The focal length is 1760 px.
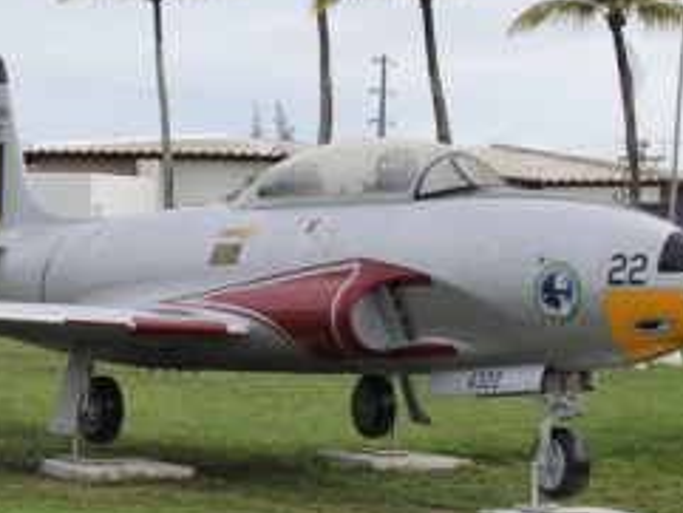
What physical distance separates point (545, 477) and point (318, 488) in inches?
94.1

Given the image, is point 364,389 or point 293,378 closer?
point 364,389

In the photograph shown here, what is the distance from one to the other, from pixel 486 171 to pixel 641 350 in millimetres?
2431

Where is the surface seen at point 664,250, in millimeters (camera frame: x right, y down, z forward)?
(2275, -40, 12660)

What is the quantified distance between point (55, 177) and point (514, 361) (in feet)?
160

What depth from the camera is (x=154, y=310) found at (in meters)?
15.9

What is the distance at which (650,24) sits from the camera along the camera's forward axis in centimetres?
3950

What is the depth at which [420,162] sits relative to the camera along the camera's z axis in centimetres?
1463

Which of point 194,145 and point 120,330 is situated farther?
point 194,145

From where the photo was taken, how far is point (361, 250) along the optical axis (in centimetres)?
1439

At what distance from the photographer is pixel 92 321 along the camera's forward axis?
1466 cm

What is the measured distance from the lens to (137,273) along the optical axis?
54.4 feet

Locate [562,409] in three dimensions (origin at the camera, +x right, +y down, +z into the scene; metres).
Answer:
(1.66, 1.15, 13.43)

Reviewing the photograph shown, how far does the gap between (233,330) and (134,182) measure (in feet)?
165

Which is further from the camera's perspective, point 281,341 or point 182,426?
point 182,426

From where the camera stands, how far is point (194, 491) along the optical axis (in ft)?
46.9

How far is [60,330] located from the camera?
585 inches

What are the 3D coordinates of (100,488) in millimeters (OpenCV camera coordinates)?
(-1991, 1924, 14421)

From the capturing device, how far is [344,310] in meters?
14.1

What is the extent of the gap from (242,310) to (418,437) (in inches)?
178

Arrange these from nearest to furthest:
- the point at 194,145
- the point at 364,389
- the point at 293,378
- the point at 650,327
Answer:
the point at 650,327 < the point at 364,389 < the point at 293,378 < the point at 194,145

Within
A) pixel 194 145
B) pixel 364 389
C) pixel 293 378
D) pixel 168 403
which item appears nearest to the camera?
pixel 364 389

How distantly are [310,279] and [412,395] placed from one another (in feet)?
10.1
